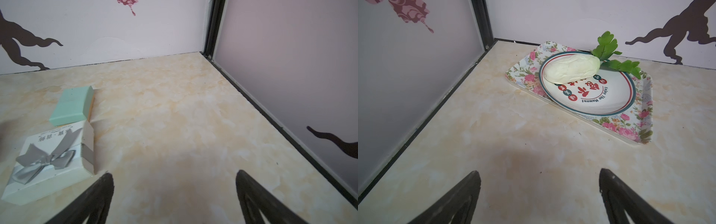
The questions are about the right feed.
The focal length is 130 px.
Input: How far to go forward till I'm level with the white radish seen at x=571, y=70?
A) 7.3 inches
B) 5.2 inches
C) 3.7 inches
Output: A)
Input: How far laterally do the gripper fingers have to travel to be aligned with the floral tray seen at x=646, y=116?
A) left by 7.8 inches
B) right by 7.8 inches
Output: B)
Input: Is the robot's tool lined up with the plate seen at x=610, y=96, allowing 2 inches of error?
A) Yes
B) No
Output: B)
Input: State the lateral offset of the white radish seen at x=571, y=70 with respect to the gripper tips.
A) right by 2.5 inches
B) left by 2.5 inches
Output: A)
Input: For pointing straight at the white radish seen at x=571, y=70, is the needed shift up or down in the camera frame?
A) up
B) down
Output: A)
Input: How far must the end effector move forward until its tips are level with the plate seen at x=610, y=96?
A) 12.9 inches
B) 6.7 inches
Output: B)
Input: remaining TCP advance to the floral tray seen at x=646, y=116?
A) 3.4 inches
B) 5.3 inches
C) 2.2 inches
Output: B)
